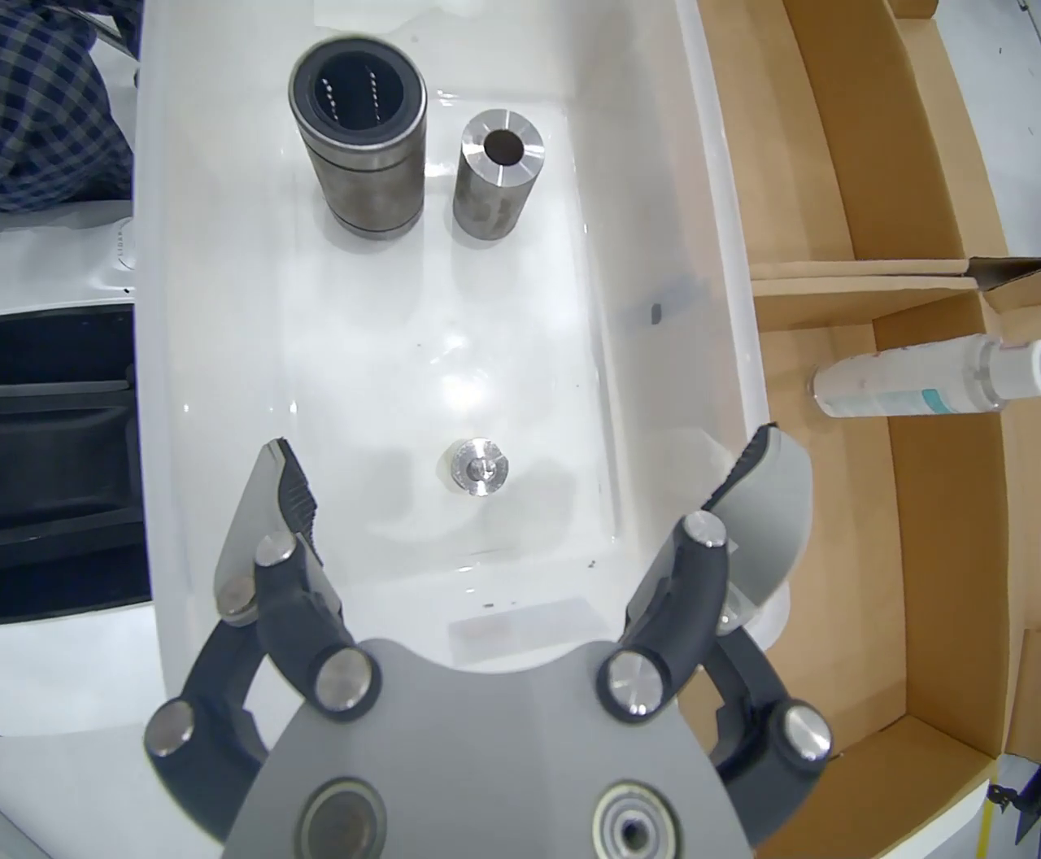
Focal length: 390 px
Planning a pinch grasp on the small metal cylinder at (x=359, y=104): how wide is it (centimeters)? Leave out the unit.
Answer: 5
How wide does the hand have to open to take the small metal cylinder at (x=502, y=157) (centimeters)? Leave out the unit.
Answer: 4
